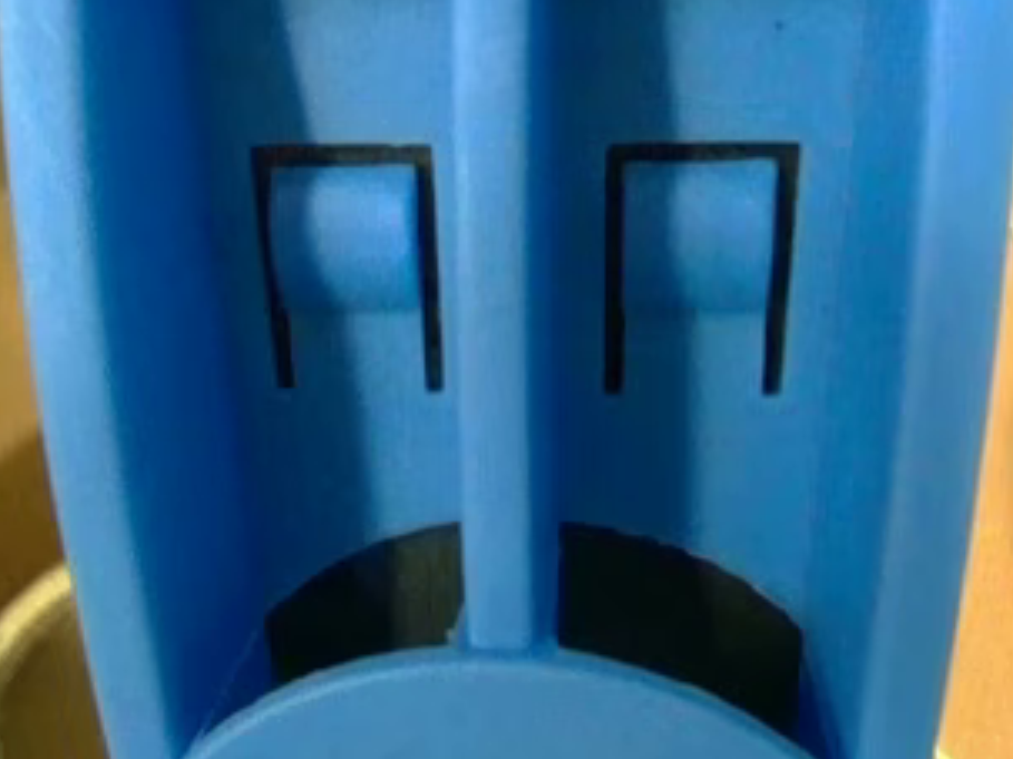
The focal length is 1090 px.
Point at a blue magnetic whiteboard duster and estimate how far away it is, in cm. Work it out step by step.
Location: (513, 162)
Opposite edges: (55, 481), (974, 481)
Size in pixels = 974 − 55 = 919 px
Real size ≈ 5.2 cm
Depth = focal length × real size ÷ size in pixels = 1090 × 5.2 ÷ 919 = 6.2 cm
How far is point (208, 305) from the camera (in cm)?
6.9
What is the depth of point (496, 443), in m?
0.062
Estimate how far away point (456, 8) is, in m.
0.056
